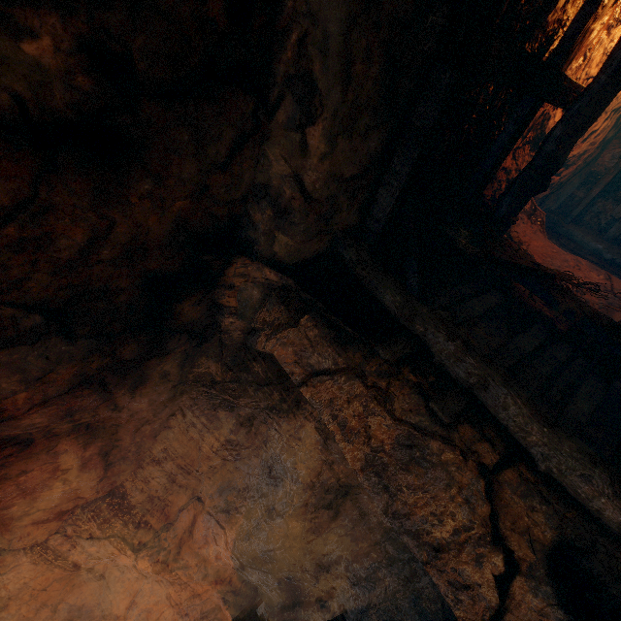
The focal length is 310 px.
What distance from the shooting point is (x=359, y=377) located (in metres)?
3.26

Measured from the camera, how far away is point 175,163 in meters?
2.72

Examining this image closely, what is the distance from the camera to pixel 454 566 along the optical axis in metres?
2.63

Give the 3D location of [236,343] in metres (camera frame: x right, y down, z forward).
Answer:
(-1.13, 0.51, 4.74)

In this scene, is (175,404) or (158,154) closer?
(158,154)

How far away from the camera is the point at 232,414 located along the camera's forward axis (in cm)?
578

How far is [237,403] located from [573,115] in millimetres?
6188

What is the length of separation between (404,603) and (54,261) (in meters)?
5.84

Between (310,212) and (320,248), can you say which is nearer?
(310,212)

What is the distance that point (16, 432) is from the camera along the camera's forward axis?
371 centimetres

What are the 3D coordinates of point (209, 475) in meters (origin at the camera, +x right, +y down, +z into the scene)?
(-2.18, 3.56, 6.68)

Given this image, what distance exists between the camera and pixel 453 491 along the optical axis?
2641 mm

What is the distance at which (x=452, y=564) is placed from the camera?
2635 millimetres

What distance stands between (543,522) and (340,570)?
383cm

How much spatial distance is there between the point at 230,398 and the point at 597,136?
30.6 ft

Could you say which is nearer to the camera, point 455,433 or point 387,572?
point 455,433

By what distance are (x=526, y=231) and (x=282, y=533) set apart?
7834 millimetres

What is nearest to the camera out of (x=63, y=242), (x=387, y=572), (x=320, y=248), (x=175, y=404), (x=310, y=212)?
(x=63, y=242)

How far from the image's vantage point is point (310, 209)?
131 inches

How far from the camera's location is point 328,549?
5207 millimetres

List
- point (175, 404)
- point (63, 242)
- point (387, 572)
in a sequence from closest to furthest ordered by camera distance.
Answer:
point (63, 242)
point (387, 572)
point (175, 404)

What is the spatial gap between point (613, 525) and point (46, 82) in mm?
4829

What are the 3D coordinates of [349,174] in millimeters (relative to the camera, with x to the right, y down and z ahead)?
(420, -1459, 3322)
